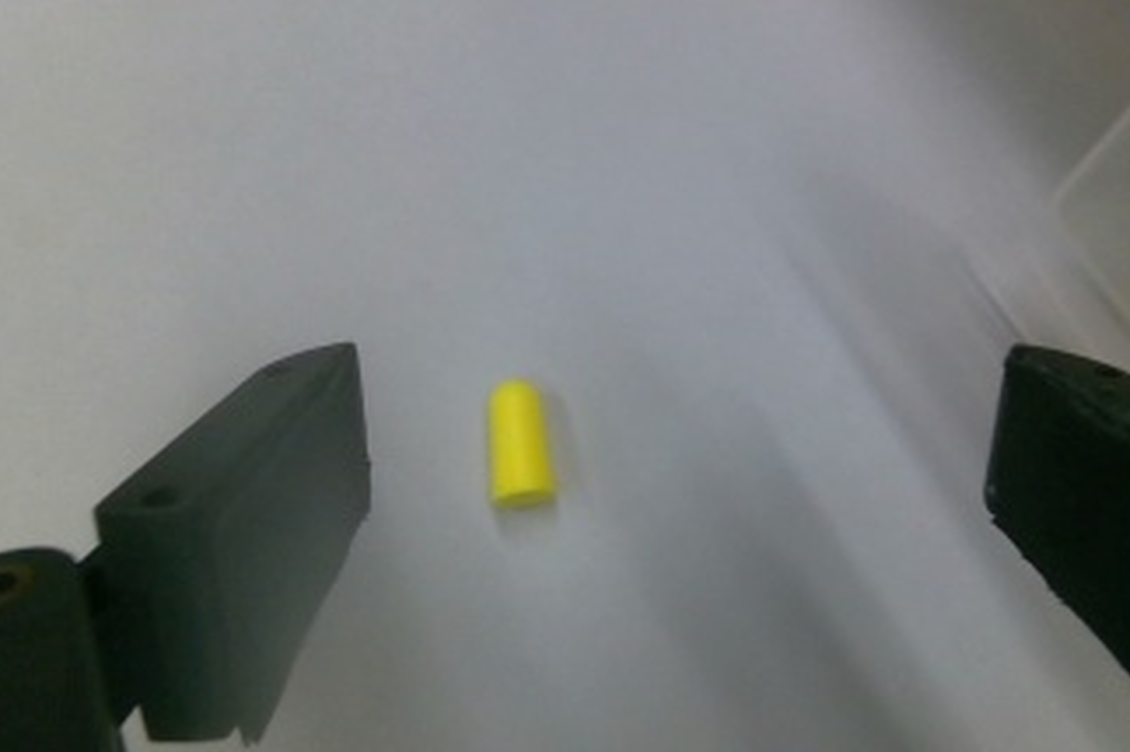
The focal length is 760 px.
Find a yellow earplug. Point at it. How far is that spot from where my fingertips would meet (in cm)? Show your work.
Where the fingertips would meet: pixel (667, 375), depth ≈ 11.2 cm
Yellow earplug: pixel (519, 442), depth ≈ 14.4 cm
Forward = object depth − fingertip depth = 14.4 − 11.2 = 3.2 cm
Right of the fingertips ≈ -2.5 cm
Down from the fingertips ≈ 1.4 cm
Total distance = √(forward² + right² + down²) = √(3.2² + (-2.5)² + 1.4²) = 4.3 cm
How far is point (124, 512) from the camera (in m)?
0.061
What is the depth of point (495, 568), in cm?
14.6
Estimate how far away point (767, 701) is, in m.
0.136
